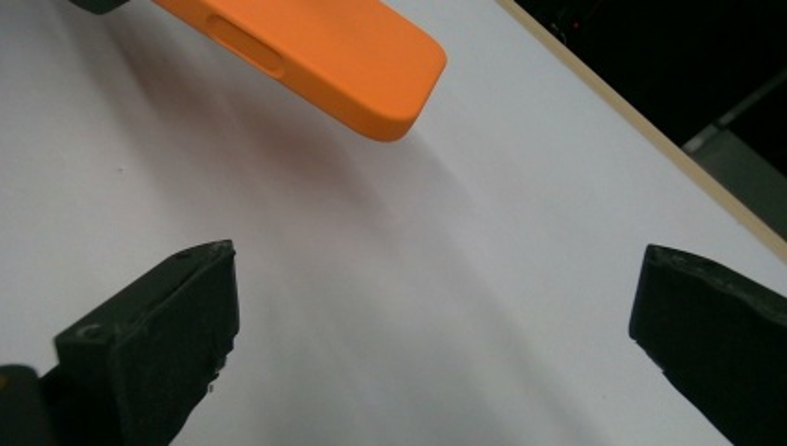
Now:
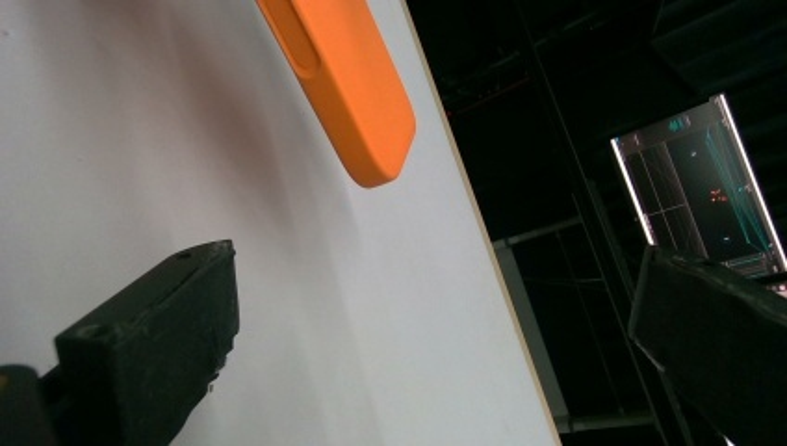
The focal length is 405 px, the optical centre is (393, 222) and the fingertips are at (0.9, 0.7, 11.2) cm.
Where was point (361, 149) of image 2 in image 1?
[359, 110]
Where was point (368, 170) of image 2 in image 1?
[377, 124]
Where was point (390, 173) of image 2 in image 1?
[404, 116]
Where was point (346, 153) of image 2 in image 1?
[349, 119]
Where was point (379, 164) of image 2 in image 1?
[384, 114]
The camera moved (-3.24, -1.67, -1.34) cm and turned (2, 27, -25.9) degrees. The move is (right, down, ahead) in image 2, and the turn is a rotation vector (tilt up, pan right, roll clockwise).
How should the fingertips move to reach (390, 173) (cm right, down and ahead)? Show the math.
In image 1: (404, 116)
Lens distortion: small
Corrected for the turn = (404, 116) rotated by (-2, -27, 25.9) degrees = (257, 95)
Parallax in x = 257 - 390 = -133 px
Pixels from centre = 257 - 393 = -136 px
Depth = (focal length * move right - pixels from centre * move ahead) / parallax = (405 * (-3.24) - (-136) * (-1.34)) / (-133) = (-1312.2 - 182.24) / (-133) = -1494.44 / (-133) = 11.2 cm
Right of the camera = (x - centre x) * depth / focal length = (390 - 393) * 11.2 / 405 = -0.1 cm
Down from the camera = (y - centre y) * depth / focal length = (173 - 222) * 11.2 / 405 = -1.4 cm
Offset = (right, down, depth) - fingertips = (-0.1, -1.4, 11.2) - (0.9, 0.7, 11.2) = (-1.0, -2.1, 0.0) cm
Would the fingertips close on that exact spot? no
